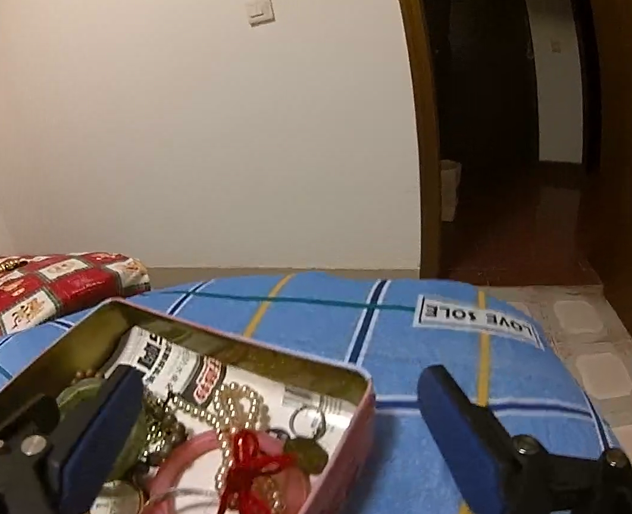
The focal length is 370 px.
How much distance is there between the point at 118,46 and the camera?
1062mm

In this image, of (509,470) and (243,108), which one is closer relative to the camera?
(509,470)

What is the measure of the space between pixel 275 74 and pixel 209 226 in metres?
0.63

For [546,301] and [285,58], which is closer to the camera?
[285,58]

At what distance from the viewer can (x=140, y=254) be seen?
4.973 ft

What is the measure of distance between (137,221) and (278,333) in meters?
1.42

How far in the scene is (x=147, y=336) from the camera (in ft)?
0.77

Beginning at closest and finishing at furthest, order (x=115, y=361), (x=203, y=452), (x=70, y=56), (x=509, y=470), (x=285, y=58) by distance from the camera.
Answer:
(x=509, y=470)
(x=203, y=452)
(x=115, y=361)
(x=285, y=58)
(x=70, y=56)

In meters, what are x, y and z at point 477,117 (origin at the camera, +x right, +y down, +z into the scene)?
(1.160, -0.978, 2.272)

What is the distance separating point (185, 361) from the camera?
0.22 metres

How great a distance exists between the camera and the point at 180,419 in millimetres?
187

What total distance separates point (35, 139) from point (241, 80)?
114.6 cm

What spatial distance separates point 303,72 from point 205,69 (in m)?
0.34

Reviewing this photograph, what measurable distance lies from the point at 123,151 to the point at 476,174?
227.5 cm

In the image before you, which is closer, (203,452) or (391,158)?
(203,452)

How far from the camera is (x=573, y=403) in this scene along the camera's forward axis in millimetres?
151

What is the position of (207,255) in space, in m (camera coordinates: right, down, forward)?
(-0.437, -0.006, 1.439)

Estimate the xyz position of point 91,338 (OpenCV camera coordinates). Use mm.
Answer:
(-154, 56, 215)

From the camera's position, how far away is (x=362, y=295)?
25.9 centimetres

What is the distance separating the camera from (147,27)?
1.01 m

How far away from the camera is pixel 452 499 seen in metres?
0.12

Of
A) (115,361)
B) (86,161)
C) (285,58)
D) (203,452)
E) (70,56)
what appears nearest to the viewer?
(203,452)

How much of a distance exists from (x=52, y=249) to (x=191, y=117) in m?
1.23
